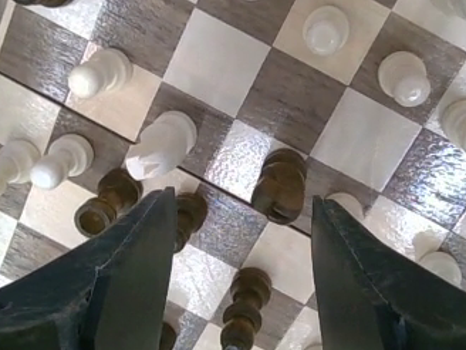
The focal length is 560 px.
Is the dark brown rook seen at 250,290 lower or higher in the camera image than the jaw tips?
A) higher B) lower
B) lower
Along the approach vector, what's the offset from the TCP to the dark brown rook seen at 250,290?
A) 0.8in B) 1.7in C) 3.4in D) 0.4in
D) 0.4in
